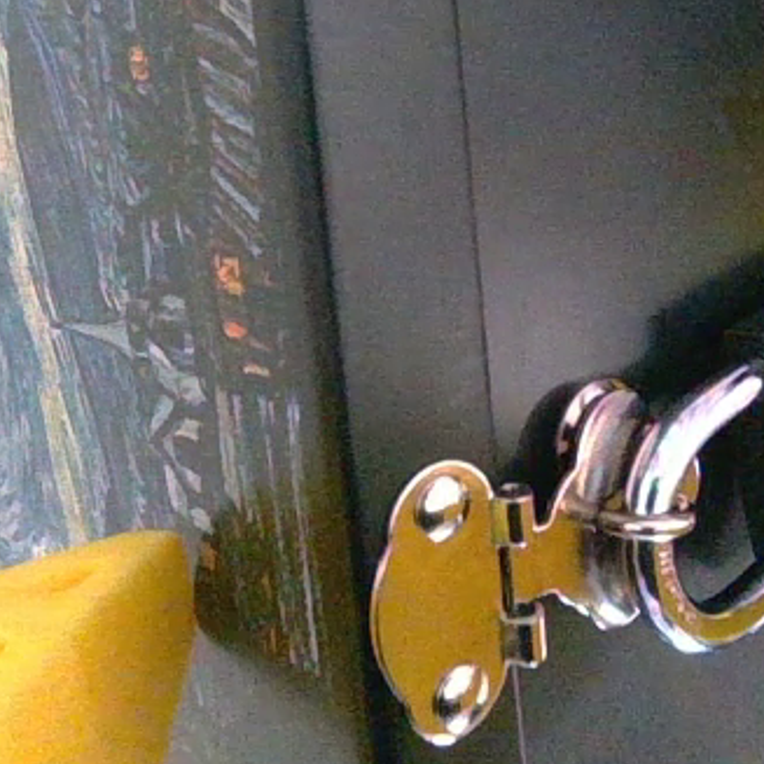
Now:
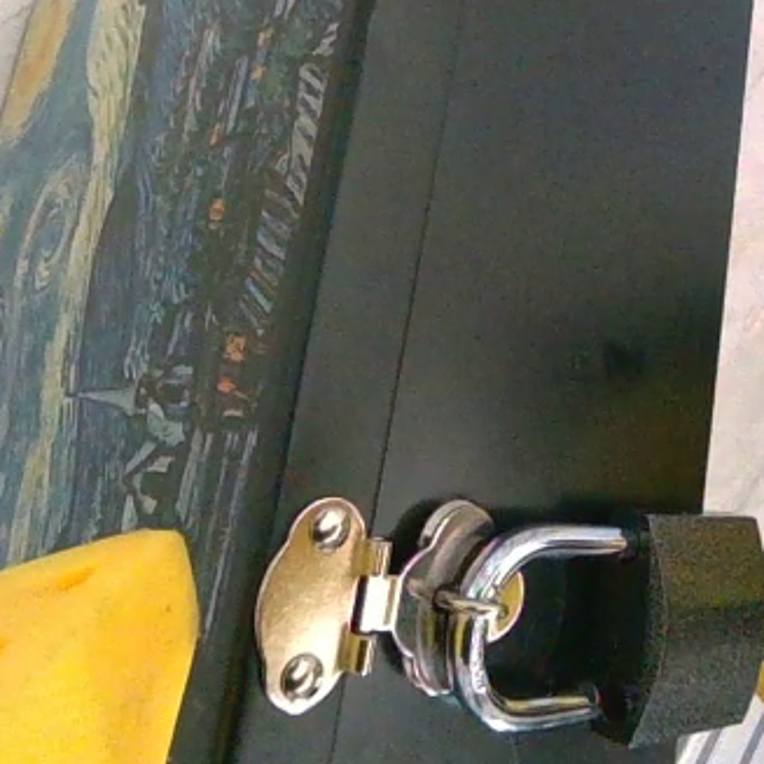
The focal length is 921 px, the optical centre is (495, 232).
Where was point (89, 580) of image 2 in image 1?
on the gripper
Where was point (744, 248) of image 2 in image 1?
out of view
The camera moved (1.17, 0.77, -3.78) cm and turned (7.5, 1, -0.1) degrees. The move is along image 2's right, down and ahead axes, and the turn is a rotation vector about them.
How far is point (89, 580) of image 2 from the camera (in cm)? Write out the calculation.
Match in image 1: it moves with the camera, so can't triangulate
Depth ≈ 7.7 cm
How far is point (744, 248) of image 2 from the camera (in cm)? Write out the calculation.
Match in image 1: out of view, so can't triangulate
Depth ≈ 46.4 cm
